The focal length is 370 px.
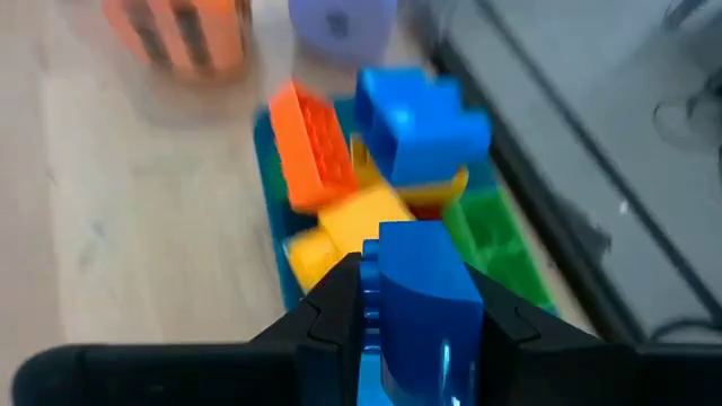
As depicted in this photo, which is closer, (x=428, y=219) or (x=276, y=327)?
(x=276, y=327)

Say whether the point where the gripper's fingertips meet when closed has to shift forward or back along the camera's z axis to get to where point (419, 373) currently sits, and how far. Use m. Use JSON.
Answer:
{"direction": "back", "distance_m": 0.037}

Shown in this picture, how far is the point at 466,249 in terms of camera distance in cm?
17.6

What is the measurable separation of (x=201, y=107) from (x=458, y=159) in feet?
0.652

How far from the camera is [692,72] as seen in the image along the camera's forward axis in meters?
1.815

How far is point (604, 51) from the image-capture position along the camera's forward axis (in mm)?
1789

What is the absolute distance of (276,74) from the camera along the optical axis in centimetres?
30.0

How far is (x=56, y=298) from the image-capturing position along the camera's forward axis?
0.671ft

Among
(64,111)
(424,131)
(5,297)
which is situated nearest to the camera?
(424,131)

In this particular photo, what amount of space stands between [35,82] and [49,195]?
98 mm

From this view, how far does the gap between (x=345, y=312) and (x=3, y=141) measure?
298 millimetres

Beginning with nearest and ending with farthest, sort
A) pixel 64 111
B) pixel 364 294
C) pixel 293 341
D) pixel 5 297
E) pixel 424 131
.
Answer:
1. pixel 293 341
2. pixel 364 294
3. pixel 424 131
4. pixel 5 297
5. pixel 64 111

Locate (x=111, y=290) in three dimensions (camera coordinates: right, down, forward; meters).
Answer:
(-0.146, 0.049, 0.211)

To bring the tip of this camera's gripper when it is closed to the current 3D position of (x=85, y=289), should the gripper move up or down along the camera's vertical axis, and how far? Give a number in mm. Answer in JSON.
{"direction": "down", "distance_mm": 29}

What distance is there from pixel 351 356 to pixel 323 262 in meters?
0.096

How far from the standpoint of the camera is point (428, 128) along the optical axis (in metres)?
0.174

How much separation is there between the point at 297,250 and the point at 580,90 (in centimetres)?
184.5

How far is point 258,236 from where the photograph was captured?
9.41 inches

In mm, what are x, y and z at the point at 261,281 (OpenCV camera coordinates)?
(-63, 46, 226)

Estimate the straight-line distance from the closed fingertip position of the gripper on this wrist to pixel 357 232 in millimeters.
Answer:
56

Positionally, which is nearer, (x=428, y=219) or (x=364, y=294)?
(x=364, y=294)

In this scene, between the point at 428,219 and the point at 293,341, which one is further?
the point at 428,219

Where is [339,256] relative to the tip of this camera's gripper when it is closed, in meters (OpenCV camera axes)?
(-0.021, 0.004, 0.053)

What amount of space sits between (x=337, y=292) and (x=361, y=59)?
266mm

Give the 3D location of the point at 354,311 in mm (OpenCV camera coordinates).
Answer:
(-2, 20, 71)

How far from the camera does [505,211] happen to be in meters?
0.191

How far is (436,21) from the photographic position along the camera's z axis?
0.981ft
